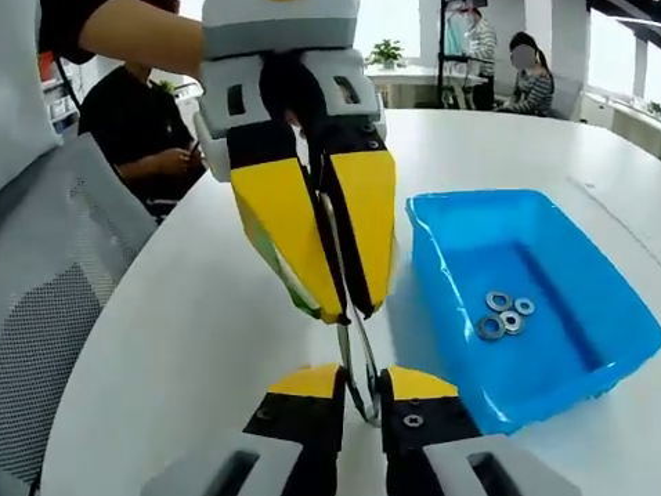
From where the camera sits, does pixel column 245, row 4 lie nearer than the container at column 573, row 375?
yes
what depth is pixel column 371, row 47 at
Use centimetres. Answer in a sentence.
The z-distance from the camera to pixel column 371, row 47 is 349.1 cm.
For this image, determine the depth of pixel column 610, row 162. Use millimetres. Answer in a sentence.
Pixel column 610, row 162 has a depth from the camera of 375 mm.
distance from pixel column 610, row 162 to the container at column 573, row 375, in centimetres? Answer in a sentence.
A string stretched from pixel column 610, row 162 to the container at column 573, row 375 would measure 56.3 cm.
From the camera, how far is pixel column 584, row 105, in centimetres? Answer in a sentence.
The range from the camera to pixel column 584, row 105 is 193.6 cm.
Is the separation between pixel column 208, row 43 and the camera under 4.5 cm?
no
